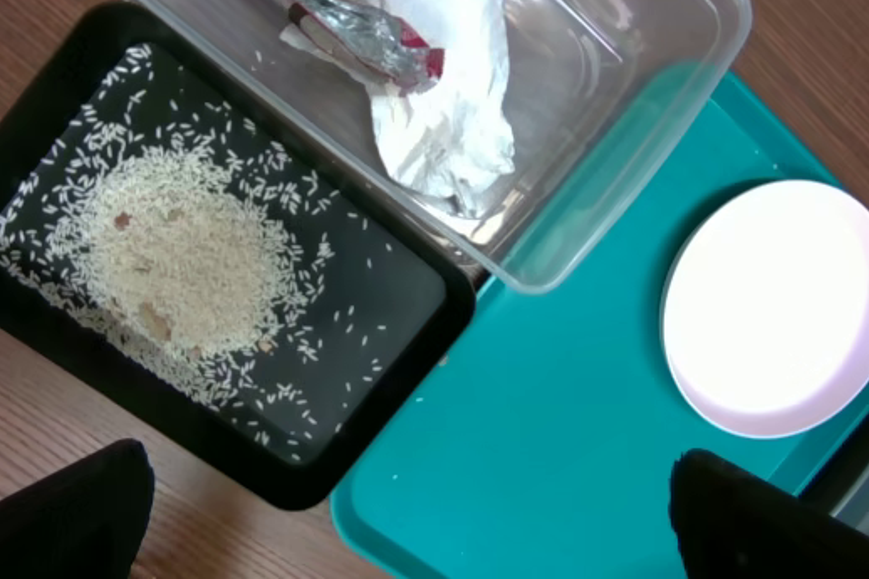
Query: How far does the matte black tray seen at (119, 26) lie from the point of view of this shot (centimeters)? Leave out the unit.
Result: 31.6
Query: how far left or right do the fingers have to go to be in line with the matte black tray seen at (119, 26)
Use centimeters.
Result: 17.3 left
Query: How should the TCP move vertically in its camera image, up or down, to point straight at the matte black tray seen at (119, 26)?
Result: up
